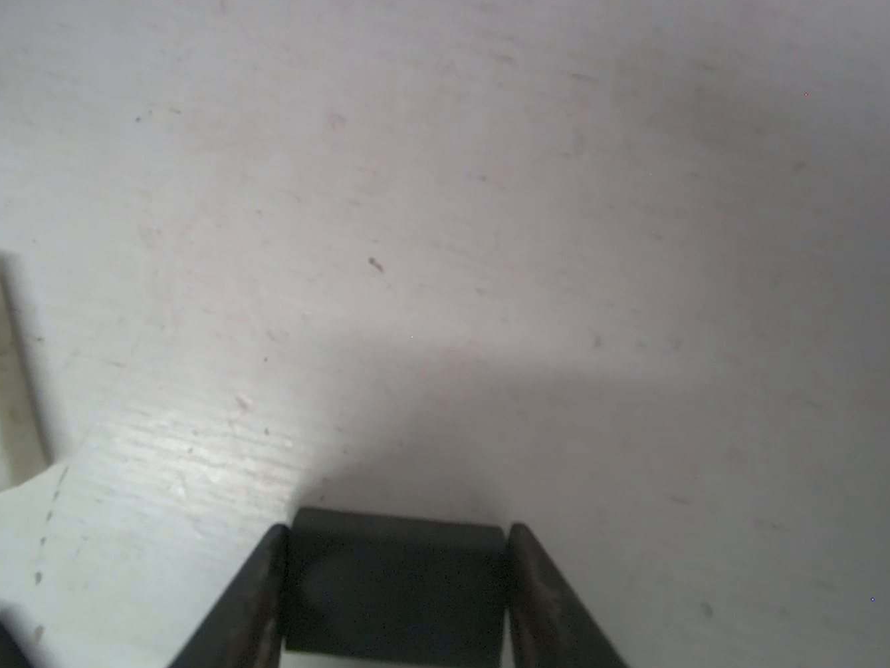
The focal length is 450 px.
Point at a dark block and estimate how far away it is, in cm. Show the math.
Position in the image: (393, 585)
Edges: (286, 578), (506, 600)
Size in pixels = √((506 − 286)² + (600 − 578)²) = 221 px
True size ≈ 4.2 cm
Depth = focal length × true size ÷ size in pixels = 450 × 4.2 ÷ 221 = 8.6 cm
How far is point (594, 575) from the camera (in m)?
0.10
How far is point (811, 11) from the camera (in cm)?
9.0
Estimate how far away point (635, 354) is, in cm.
9.4
